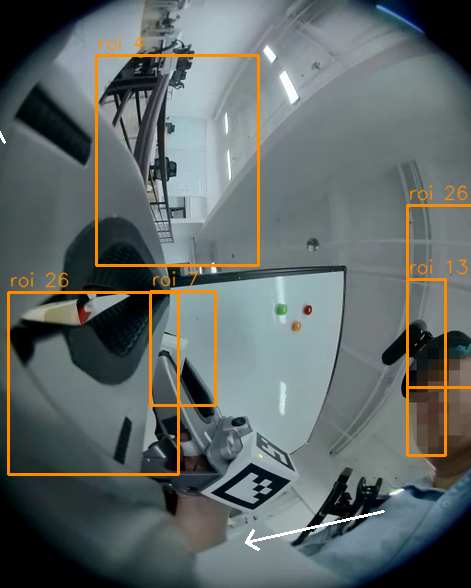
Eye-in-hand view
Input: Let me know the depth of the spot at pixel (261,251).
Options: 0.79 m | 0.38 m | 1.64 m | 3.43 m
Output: 3.43 m
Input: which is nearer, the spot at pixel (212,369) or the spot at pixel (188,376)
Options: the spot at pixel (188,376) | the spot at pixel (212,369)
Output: the spot at pixel (188,376)
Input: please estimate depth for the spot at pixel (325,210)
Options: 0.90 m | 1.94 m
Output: 1.94 m
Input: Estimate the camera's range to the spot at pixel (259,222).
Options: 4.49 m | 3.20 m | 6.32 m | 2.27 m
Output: 3.20 m
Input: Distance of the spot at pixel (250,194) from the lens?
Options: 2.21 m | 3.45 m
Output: 2.21 m
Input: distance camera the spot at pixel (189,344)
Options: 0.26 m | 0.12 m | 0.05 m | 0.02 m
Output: 0.26 m
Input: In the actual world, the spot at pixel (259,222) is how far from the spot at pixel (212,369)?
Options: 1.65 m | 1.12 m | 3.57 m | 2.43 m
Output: 3.57 m
